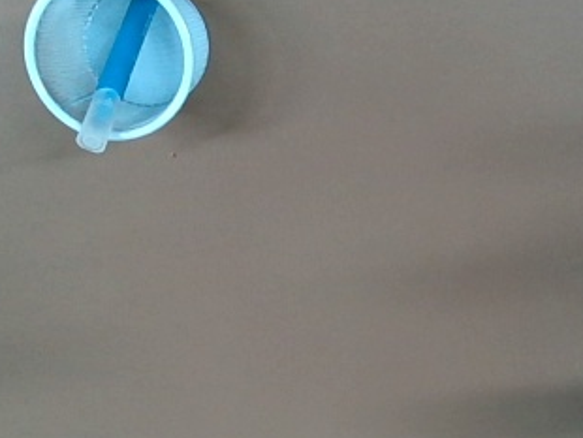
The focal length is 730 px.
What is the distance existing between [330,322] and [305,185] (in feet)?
0.351

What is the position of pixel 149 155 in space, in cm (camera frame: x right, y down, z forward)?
(-9.8, -4.4, 51.3)

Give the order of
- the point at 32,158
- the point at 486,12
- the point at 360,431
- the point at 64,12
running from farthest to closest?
the point at 360,431 → the point at 32,158 → the point at 486,12 → the point at 64,12

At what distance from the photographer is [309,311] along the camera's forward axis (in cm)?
54.2

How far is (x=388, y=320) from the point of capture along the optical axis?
543 millimetres

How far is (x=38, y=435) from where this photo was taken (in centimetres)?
57.9

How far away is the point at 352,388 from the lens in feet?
1.839

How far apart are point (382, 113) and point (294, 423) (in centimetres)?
25.2

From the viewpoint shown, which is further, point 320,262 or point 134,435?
point 134,435

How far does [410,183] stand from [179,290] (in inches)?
7.32

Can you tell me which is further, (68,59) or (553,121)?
(553,121)

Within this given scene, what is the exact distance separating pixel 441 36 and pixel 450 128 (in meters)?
0.062

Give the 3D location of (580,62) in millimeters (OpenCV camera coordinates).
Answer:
(195, -105, 485)

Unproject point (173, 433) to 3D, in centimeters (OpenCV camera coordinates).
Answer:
(-9.3, 17.1, 57.5)

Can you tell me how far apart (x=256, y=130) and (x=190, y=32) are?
0.110m

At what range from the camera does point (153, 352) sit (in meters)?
0.555

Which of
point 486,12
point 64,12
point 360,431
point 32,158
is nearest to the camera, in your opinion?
point 64,12

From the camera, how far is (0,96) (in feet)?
1.654

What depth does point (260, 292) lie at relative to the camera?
21.23 inches

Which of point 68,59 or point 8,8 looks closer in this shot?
point 68,59

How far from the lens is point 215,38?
48.9 centimetres

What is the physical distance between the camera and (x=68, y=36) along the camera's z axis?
448 mm

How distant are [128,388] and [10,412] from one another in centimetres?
9.7
